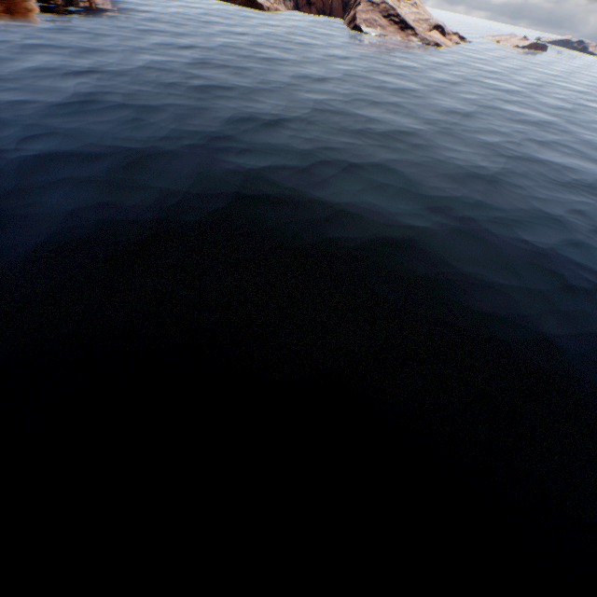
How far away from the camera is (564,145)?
35688 mm

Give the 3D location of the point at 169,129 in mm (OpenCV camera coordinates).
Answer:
(-10070, -13196, 23266)

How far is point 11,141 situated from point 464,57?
338 ft

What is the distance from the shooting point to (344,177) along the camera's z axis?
21.9 m

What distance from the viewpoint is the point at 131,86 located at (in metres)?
28.6

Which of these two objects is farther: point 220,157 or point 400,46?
point 400,46

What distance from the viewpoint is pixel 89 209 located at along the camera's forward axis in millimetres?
15289

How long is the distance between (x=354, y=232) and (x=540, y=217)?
15334 mm

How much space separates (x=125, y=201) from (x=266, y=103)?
21.8m

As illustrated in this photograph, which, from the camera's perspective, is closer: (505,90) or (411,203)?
(411,203)

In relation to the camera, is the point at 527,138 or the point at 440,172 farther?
the point at 527,138

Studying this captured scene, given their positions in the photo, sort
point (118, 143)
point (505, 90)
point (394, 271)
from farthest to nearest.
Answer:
point (505, 90) → point (118, 143) → point (394, 271)

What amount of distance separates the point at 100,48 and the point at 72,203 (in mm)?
34568

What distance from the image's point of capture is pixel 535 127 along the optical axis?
131ft

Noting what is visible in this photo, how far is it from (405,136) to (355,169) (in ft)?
36.2

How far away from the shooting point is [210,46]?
45312 mm

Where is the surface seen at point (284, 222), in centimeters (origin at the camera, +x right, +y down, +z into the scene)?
(-82, -431, 1694)

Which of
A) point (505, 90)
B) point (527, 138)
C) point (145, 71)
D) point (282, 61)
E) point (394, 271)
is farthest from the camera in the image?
point (505, 90)

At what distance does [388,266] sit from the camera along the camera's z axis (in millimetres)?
15617

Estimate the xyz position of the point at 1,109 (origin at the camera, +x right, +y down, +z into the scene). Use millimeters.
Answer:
(-21306, -13546, 21406)

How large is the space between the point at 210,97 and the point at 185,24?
40962 millimetres

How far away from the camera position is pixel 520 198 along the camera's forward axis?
77.8 ft

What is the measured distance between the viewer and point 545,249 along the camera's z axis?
18.9 meters
